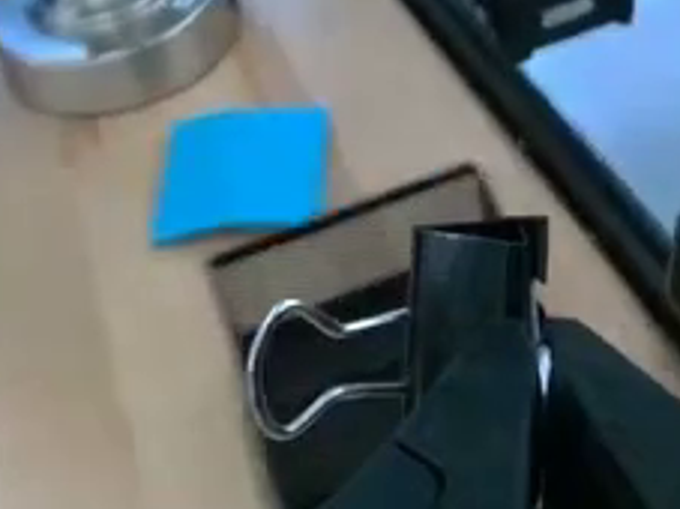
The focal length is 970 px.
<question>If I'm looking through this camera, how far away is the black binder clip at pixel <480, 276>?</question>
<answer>Somewhere near 4.7in.</answer>
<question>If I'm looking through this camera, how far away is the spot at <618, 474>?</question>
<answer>Somewhere near 2.8in.</answer>
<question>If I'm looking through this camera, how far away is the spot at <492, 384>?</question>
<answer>Somewhere near 3.4in.</answer>
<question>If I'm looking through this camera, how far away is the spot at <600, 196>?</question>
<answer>Somewhere near 15.4in.</answer>
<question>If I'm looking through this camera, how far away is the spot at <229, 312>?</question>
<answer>Somewhere near 15.1in.</answer>
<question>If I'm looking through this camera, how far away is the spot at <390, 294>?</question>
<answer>Somewhere near 15.0in.</answer>
